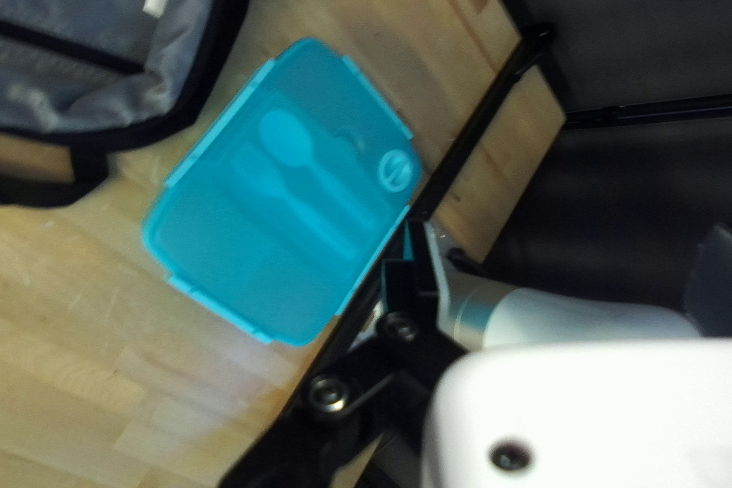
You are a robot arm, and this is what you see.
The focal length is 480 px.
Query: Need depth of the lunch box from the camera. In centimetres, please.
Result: 37.1 cm
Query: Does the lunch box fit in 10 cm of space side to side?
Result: no
